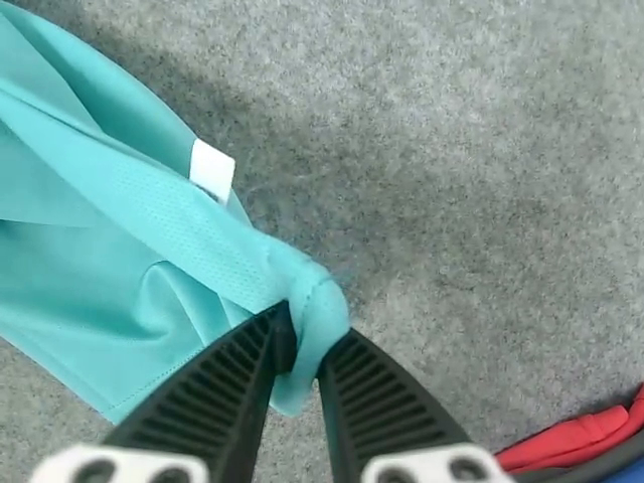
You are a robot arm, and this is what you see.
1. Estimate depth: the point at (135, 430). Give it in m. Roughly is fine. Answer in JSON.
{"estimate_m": 0.08}
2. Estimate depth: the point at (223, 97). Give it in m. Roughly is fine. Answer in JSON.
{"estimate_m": 0.23}
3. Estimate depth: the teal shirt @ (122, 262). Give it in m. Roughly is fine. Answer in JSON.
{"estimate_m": 0.21}
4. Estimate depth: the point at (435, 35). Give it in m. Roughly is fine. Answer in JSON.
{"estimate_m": 0.24}
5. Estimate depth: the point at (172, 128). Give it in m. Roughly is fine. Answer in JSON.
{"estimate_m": 0.19}
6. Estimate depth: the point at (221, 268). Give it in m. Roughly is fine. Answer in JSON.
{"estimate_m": 0.15}
